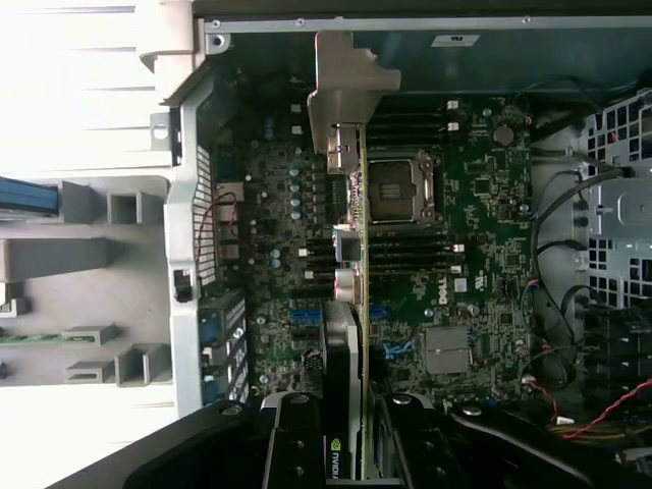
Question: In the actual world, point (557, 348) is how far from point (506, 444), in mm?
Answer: 352mm

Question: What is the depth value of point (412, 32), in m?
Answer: 0.255m

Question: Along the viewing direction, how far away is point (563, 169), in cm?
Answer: 40.8cm

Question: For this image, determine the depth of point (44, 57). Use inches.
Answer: 15.6in

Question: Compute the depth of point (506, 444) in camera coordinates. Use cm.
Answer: 8.8cm

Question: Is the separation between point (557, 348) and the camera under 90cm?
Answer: Yes

